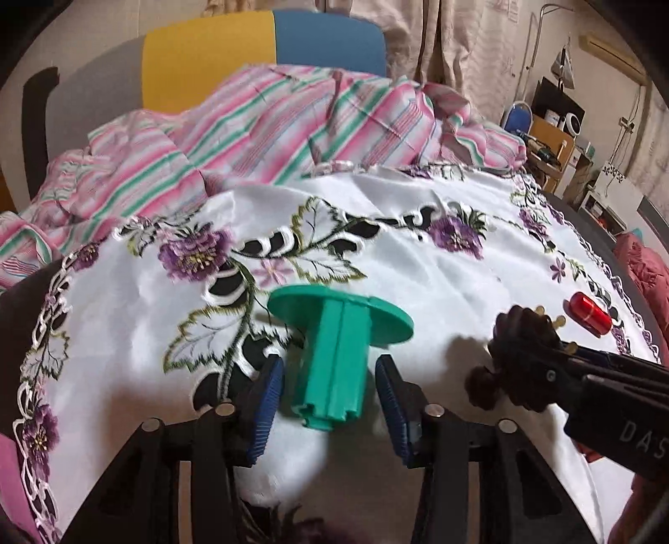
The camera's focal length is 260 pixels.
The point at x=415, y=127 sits 35.4 centimeters from the camera.
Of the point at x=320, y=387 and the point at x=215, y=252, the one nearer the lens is the point at x=320, y=387.
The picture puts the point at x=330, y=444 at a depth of 10.3 centimeters.
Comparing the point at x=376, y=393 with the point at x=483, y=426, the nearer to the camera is the point at x=483, y=426.
